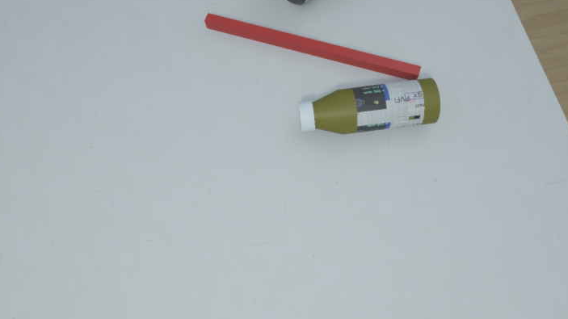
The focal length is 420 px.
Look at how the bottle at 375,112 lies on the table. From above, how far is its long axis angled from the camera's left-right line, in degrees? 6
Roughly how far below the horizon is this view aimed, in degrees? 71
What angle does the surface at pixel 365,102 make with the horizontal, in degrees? 7
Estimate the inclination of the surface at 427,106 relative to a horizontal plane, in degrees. 36
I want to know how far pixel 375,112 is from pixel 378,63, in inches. 2.9
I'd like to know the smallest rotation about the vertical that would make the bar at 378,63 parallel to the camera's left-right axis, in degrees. 19
